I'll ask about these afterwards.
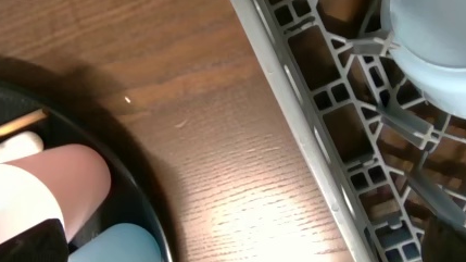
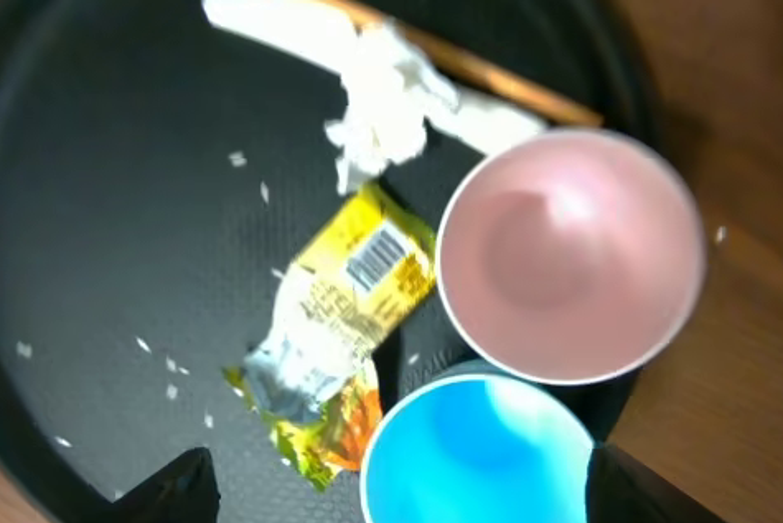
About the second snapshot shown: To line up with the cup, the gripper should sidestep right.
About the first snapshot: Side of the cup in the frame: left.
